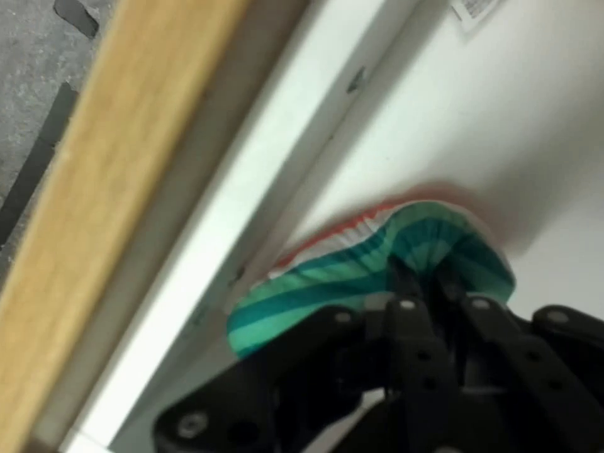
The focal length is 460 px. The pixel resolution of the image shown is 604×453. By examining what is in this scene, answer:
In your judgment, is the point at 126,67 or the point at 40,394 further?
the point at 40,394

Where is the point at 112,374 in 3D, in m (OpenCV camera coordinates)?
(-0.052, 0.040, 0.130)

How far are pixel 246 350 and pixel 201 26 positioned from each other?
0.131 meters

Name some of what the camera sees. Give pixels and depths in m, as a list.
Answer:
- green striped toy (307, 293): 0.170 m

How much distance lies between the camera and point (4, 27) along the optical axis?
1.018 meters

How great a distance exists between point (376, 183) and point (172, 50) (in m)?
0.134

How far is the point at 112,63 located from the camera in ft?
0.252

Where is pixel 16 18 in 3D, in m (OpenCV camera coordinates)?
(-0.597, -0.436, 1.006)

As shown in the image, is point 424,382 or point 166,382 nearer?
point 424,382

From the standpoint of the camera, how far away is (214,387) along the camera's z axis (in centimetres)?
9.6

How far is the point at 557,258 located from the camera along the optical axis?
0.630ft

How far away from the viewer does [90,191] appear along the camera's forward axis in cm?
8.5

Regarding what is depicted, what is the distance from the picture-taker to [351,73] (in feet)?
0.369

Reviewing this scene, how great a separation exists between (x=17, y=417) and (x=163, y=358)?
34 mm

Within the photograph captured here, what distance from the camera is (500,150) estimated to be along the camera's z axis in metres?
0.182

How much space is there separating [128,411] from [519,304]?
164 mm

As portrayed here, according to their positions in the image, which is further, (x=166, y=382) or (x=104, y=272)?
(x=166, y=382)

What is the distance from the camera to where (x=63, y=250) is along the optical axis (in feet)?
0.297
